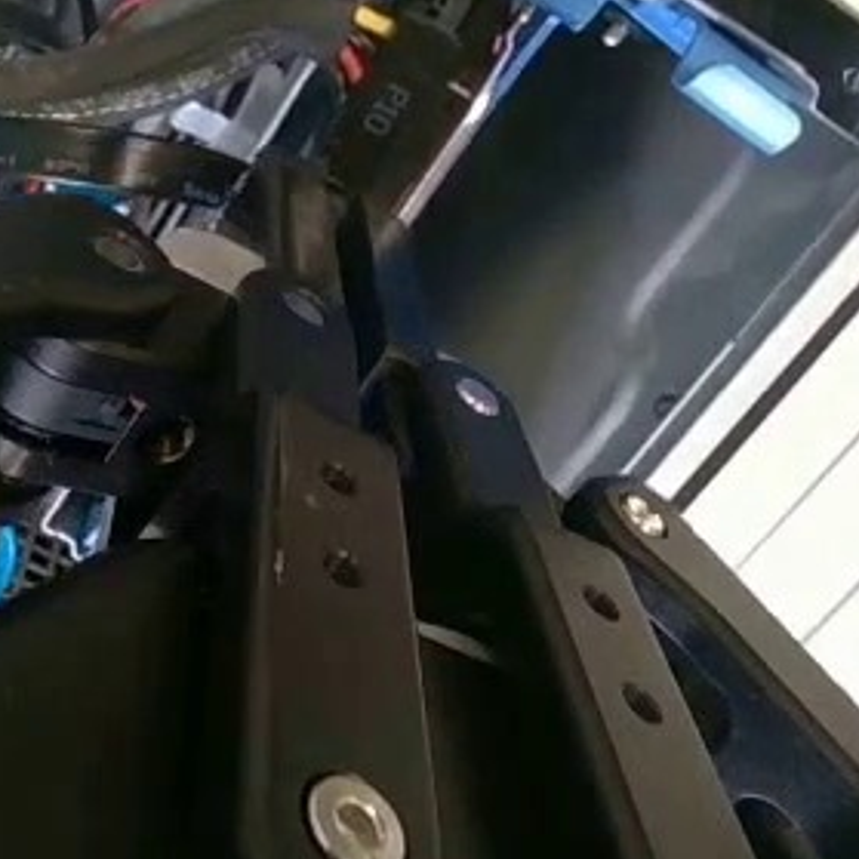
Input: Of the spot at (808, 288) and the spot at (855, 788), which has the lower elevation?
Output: The spot at (808, 288) is lower.
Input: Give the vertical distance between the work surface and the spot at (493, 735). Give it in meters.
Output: It's 0.236 m up.
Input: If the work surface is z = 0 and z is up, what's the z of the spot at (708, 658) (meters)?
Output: It's 0.219 m up.
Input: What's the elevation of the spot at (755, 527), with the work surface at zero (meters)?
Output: Its height is 0.000 m.
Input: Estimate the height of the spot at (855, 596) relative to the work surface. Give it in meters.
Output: Its height is 0.000 m.
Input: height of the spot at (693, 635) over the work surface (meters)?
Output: It's 0.217 m up.
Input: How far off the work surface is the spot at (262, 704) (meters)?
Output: It's 0.246 m up.
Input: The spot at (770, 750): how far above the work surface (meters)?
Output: Its height is 0.227 m.
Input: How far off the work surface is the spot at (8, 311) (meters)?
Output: Its height is 0.211 m.
